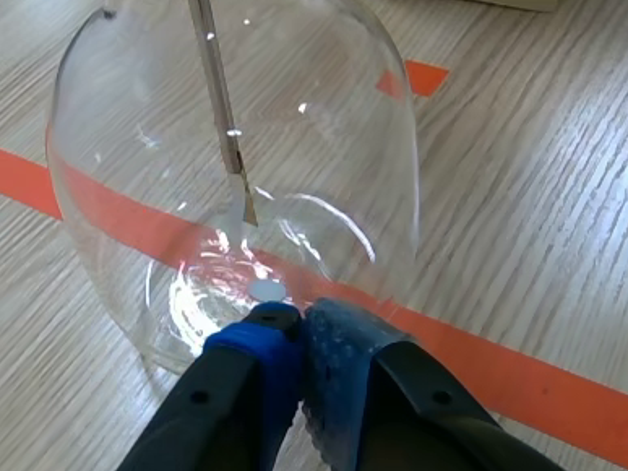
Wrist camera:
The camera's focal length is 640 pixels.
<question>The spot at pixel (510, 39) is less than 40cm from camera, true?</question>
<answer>yes</answer>
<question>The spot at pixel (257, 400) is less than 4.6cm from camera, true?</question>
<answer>no</answer>
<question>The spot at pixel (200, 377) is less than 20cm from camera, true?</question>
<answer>yes</answer>
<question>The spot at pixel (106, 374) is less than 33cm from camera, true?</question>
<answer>yes</answer>
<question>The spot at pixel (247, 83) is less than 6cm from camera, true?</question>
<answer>no</answer>
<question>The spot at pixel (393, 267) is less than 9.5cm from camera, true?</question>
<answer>no</answer>
